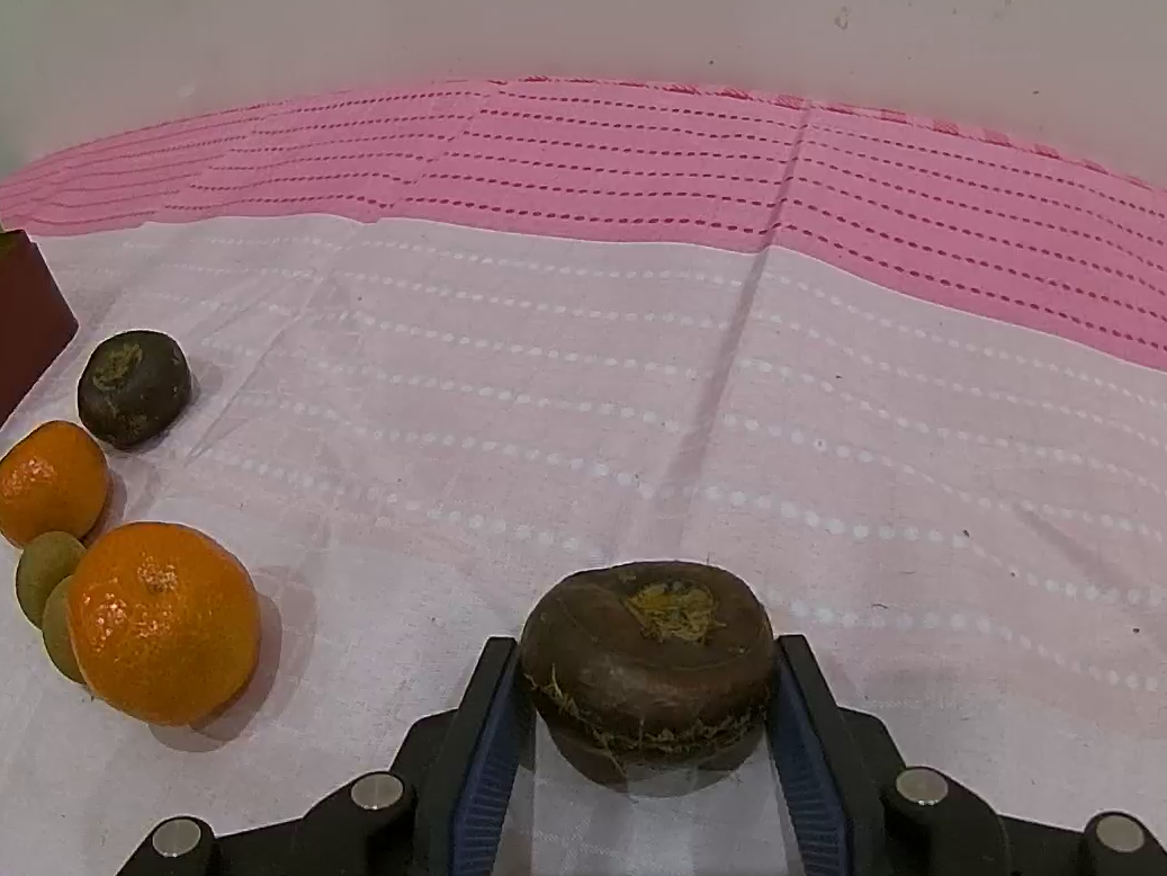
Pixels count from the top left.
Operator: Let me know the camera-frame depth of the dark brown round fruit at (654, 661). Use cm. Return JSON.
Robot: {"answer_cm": 9.9}
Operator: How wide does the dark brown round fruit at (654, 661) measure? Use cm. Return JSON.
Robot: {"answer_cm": 4.0}
